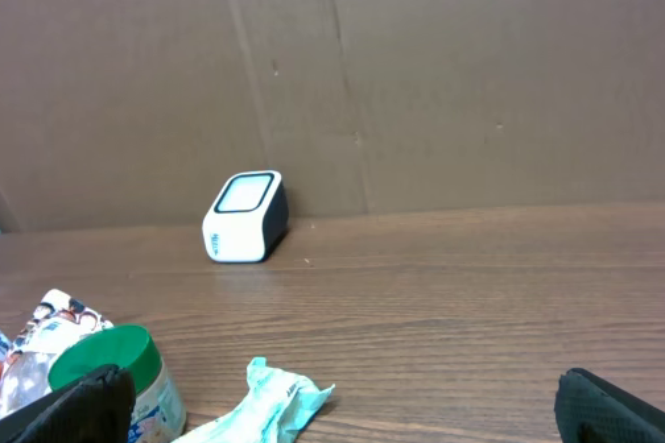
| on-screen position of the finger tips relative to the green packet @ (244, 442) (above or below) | Above. |
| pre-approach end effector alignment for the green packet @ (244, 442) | 3 inches left, then 7 inches down. |
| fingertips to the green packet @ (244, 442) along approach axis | 5 inches. |
